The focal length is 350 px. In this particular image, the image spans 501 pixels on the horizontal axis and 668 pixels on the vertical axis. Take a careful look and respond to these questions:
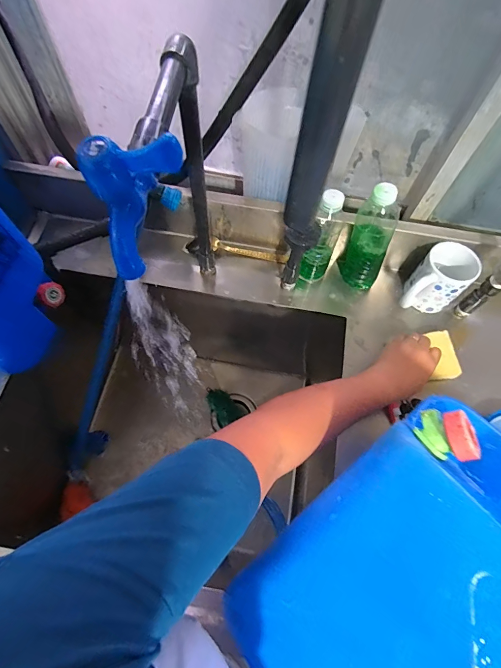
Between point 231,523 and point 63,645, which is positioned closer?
point 63,645

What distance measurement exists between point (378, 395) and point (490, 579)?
213 mm

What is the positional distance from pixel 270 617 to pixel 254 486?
13.5 centimetres

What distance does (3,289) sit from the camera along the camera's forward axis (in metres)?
0.442

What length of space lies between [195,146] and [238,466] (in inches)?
13.92

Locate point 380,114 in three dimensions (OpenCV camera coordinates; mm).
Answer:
(205, -348, 557)

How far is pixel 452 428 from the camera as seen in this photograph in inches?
11.38

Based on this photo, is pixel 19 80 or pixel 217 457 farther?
pixel 19 80

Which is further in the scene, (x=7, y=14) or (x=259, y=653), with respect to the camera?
(x=7, y=14)

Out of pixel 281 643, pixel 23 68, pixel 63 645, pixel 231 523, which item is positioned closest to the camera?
pixel 63 645

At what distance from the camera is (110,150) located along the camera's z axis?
205mm

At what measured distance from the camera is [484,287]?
0.557 metres

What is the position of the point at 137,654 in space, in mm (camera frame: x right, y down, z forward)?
(-54, 155, 170)

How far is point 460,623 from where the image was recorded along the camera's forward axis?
0.251 metres

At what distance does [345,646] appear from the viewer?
283 mm

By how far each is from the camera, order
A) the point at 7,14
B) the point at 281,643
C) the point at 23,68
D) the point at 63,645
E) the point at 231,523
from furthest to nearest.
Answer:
the point at 23,68
the point at 7,14
the point at 281,643
the point at 231,523
the point at 63,645

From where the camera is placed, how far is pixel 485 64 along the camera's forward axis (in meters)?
0.463

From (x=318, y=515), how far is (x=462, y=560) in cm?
11.2

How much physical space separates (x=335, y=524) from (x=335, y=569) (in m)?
0.034

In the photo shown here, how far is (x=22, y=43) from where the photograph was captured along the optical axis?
0.554 meters

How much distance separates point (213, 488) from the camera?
0.258m

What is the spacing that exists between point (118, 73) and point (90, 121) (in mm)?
118

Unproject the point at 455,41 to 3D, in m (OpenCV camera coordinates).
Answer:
(0.278, -0.397, 0.478)
